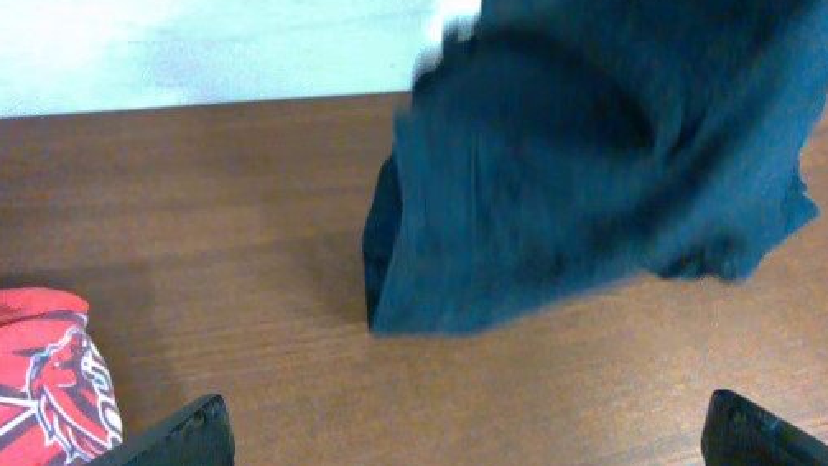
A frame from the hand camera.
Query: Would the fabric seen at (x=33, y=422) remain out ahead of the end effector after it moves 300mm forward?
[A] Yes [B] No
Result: B
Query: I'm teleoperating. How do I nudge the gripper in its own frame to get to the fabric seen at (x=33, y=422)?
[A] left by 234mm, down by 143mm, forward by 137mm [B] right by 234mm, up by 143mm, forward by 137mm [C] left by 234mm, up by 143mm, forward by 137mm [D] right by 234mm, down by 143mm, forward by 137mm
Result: A
